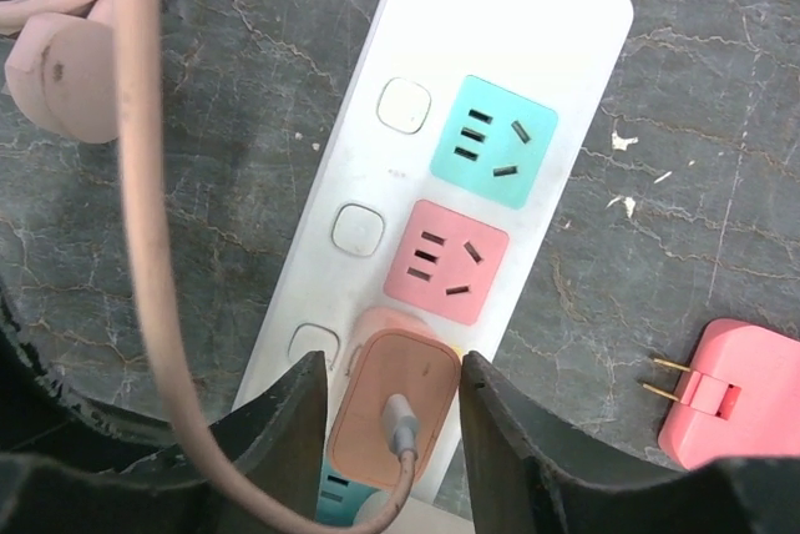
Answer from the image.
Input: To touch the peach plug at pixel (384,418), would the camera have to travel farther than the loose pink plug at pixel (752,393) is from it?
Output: No
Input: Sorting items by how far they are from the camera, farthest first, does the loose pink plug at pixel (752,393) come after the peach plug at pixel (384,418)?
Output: No
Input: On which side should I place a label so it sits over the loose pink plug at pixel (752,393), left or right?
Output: Right
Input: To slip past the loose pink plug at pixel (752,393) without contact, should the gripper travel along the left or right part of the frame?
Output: Left
